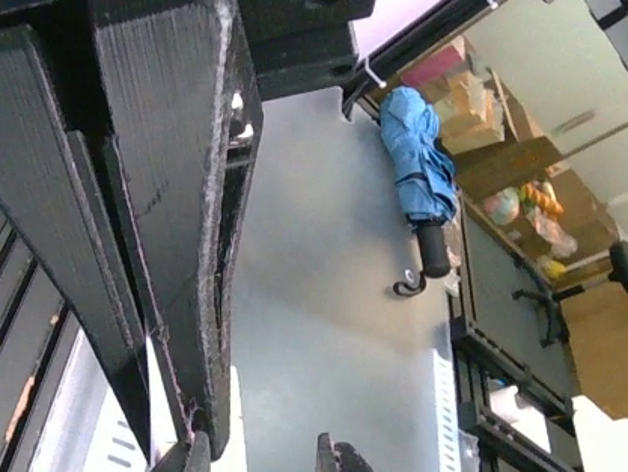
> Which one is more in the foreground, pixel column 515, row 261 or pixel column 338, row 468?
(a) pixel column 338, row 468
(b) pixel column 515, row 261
(a)
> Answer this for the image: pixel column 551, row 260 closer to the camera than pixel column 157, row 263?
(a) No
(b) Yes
(a)
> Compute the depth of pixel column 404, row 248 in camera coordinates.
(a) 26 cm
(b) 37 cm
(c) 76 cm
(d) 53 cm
(c)
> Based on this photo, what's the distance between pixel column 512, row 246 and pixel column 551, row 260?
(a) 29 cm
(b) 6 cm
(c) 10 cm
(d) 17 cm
(a)
